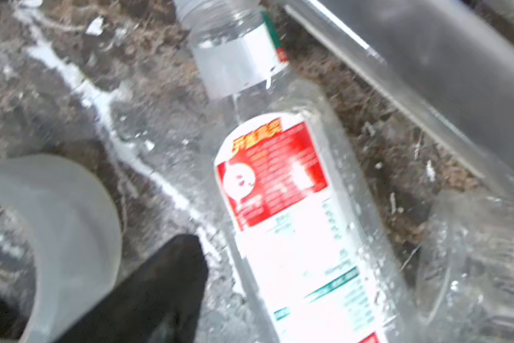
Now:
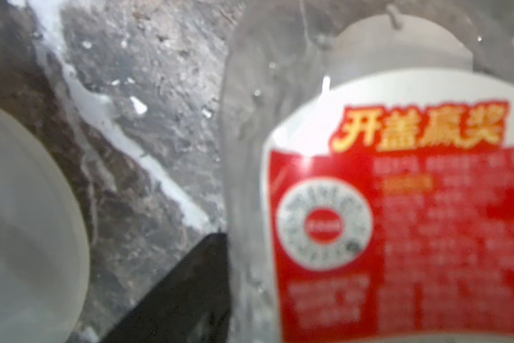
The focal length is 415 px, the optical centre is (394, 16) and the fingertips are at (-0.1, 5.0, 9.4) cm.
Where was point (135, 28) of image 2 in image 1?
[147, 105]
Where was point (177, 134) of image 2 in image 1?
[170, 156]
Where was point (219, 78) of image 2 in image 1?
[191, 122]
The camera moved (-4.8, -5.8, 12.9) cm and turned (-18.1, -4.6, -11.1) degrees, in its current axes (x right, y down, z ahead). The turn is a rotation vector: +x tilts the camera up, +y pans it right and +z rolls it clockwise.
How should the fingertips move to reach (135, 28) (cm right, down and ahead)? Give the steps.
In image 1: (147, 105)
Lens distortion: small, but non-square pixels can throw off triangulation
Estimated depth ≈ 11.4 cm
Right of the camera = (x − centre x) × depth / focal length = (135 − 394) × 11.4 / 415 = -7.1 cm
Down from the camera = (y − centre y) × depth / focal length = (28 − 16) × 11.4 / 415 = 0.3 cm
Offset = (right, down, depth) − fingertips = (-7.1, 0.3, 11.4) − (-0.1, 5.0, 9.4) = (-7.0, -4.7, 2.0) cm
Between the fingers? no
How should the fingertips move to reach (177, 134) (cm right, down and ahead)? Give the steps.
In image 1: (170, 156)
Lens distortion: small
Without the rotation = (170, 156) rotated by (18.1, 4.6, 11.1) degrees = (210, -21)
Shift in y = -21 − 134 = -155 px
Pixels from centre = -21 − 16 = -37 px
Depth = (focal length × move down − pixels from centre × move ahead) / shift = (415 × (-5.8) − (-37) × 12.9) / (-155) = (-2407 − (-477.3)) / (-155) = -1929.7 / (-155) = 12.4 cm
Right of the camera ≈ -6.4 cm
Down from the camera ≈ 3.3 cm
Offset = (right, down, depth) − fingertips = (-6.4, 3.3, 12.4) − (-0.1, 5.0, 9.4) = (-6.3, -1.7, 3.0) cm
Between the fingers? no
